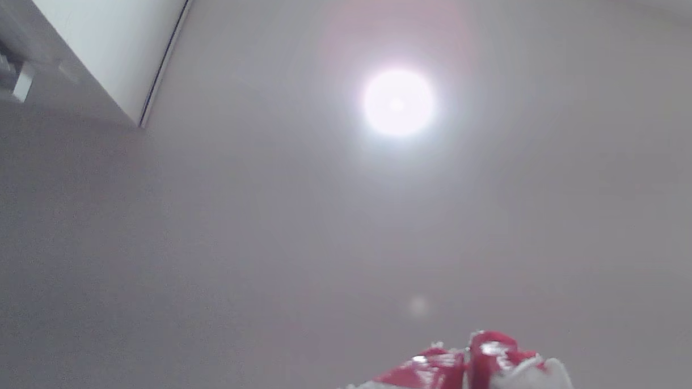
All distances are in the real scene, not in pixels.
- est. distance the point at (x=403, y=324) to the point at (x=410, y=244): 9.4cm.
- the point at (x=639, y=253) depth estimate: 79.4cm.
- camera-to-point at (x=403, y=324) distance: 79.0cm.
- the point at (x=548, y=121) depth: 85.0cm.
